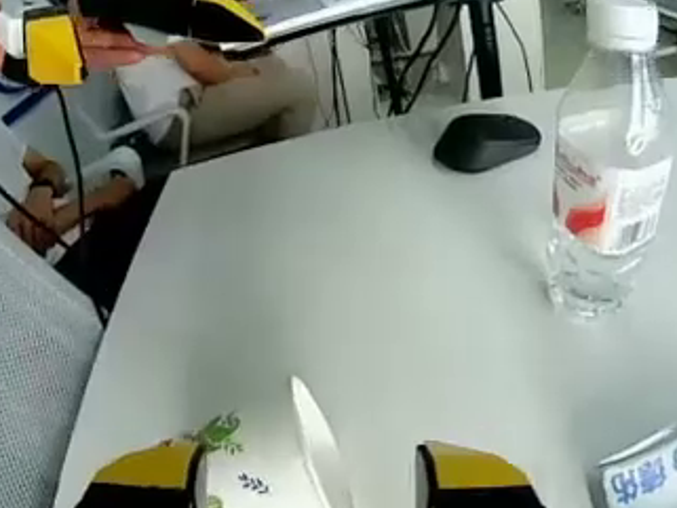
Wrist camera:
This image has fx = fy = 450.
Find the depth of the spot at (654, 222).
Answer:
about 18.0 centimetres
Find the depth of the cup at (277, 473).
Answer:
about 14.9 centimetres
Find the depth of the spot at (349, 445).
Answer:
about 21.1 centimetres
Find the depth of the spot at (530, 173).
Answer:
about 35.1 centimetres
